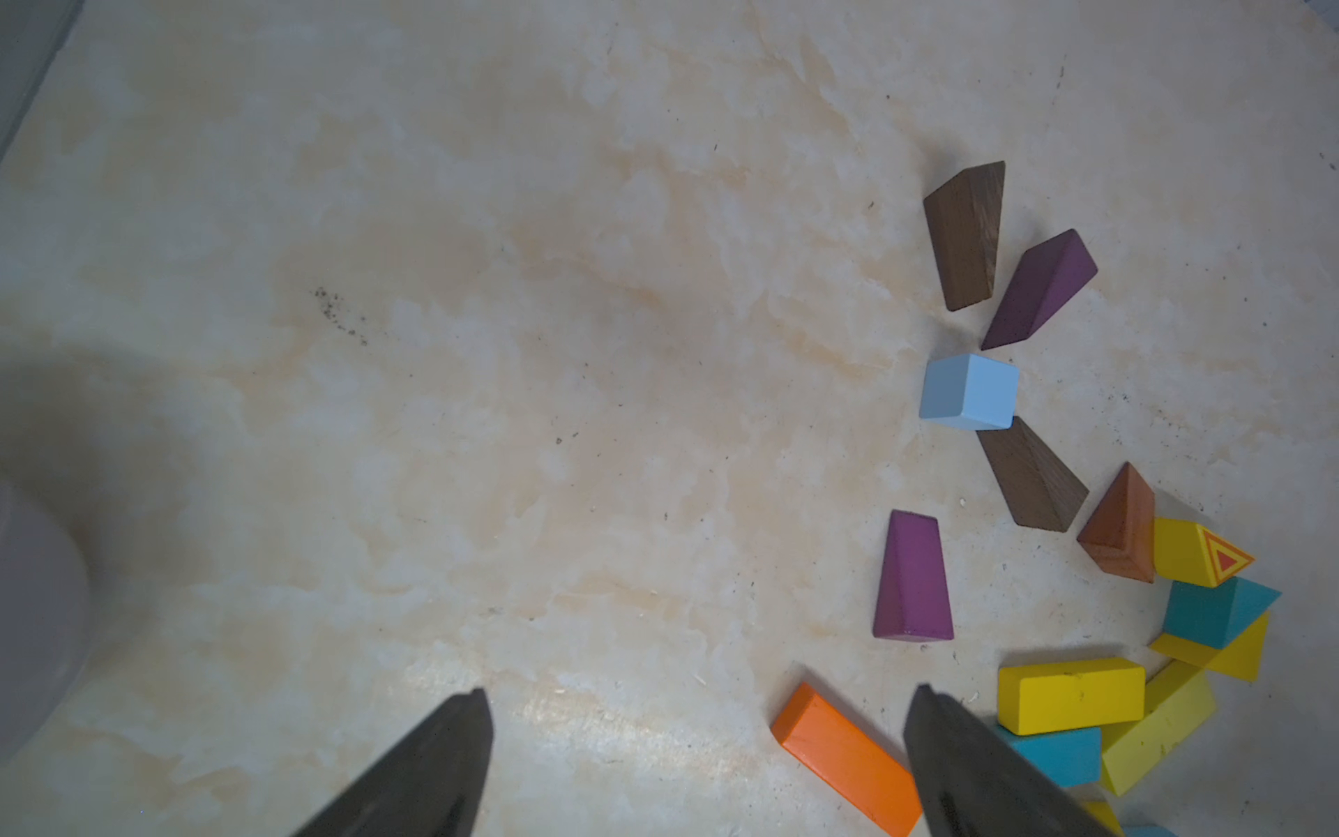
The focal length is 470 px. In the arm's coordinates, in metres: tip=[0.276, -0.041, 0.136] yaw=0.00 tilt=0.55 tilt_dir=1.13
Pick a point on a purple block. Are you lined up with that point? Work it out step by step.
Purple block: at (913, 614)
Spot straight below the gripper: (618, 566)
Offset right in the picture: about 0.142 m
Offset up in the picture: about -0.026 m
Picture right, in the arm's axes = (cos(yaw), sin(yaw)) = (cos(0.00), sin(0.00)) = (1.000, 0.000)
Picture up, in the arm's axes = (-sin(yaw), cos(yaw)) = (0.000, 1.000)
Move = offset right * picture right + offset up * picture up = 0.142 * (1.000, 0.000) + (-0.026) * (0.000, 1.000) = (0.142, -0.026) m
New position = tip + move = (0.276, -0.041) + (0.142, -0.026) = (0.418, -0.067) m
Length of the move = sqrt(0.142^2 + (-0.026)^2) = 0.144 m
Lined up (within 0.02 m)? 0.144 >= 0.02, so no
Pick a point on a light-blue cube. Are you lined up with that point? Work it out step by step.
Light-blue cube: at (969, 396)
Spot straight below the gripper: (618, 566)
Offset right in the picture: about 0.165 m
Offset up in the picture: about 0.074 m
Picture right, in the arm's axes = (cos(yaw), sin(yaw)) = (cos(0.00), sin(0.00)) = (1.000, 0.000)
Picture up, in the arm's axes = (-sin(yaw), cos(yaw)) = (0.000, 1.000)
Move = offset right * picture right + offset up * picture up = 0.165 * (1.000, 0.000) + 0.074 * (0.000, 1.000) = (0.165, 0.074) m
New position = tip + move = (0.276, -0.041) + (0.165, 0.074) = (0.441, 0.033) m
Length of the move = sqrt(0.165^2 + 0.074^2) = 0.181 m
Lined up (within 0.02 m)? 0.181 >= 0.02, so no
